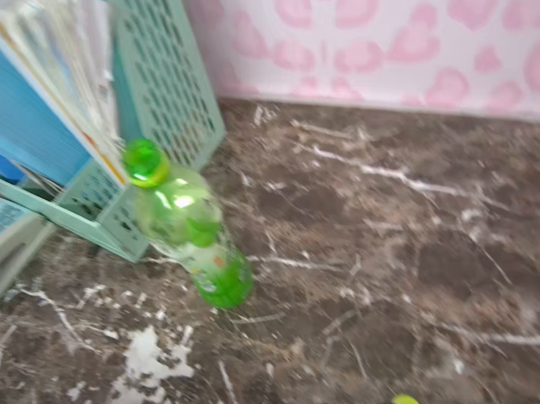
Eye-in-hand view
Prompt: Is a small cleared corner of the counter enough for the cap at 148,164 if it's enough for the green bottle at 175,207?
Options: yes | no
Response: yes

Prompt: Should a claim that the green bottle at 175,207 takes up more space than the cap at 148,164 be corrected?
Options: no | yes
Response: no

